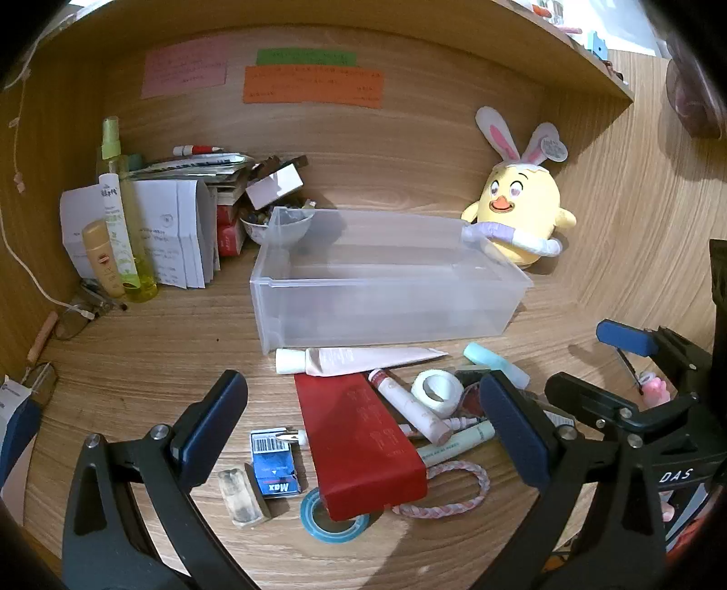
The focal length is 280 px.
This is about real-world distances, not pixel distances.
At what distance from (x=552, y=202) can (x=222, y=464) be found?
0.51 meters

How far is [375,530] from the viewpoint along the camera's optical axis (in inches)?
4.94

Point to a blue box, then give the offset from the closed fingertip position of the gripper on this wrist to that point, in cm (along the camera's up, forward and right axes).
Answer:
(273, 468), offset (-7.7, 1.7, -5.8)

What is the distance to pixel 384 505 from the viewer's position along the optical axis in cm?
11.6

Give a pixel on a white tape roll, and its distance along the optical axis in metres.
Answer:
[439, 390], 0.199 metres

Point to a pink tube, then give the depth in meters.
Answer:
[359,361], 0.228 meters

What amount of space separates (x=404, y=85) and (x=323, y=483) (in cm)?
48.7

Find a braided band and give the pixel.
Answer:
[455, 490]

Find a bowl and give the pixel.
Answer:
[281,229]

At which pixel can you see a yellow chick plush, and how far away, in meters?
(523, 213), 0.361 meters

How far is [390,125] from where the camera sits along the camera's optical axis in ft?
1.26

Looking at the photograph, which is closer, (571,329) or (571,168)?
(571,329)

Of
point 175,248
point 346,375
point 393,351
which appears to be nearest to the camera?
point 346,375

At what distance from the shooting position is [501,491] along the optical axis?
14.6 cm

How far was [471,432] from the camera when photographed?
0.17m

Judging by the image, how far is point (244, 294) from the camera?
0.30 meters

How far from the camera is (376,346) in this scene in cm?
26.1

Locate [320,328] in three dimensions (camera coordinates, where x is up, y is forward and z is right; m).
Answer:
(-0.029, 0.232, -0.037)

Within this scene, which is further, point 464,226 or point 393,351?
point 464,226

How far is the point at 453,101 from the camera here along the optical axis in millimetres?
370

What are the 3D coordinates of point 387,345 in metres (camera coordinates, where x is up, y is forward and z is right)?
(-0.049, 0.264, 0.023)

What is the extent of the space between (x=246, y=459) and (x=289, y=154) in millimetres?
400

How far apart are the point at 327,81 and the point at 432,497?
494mm
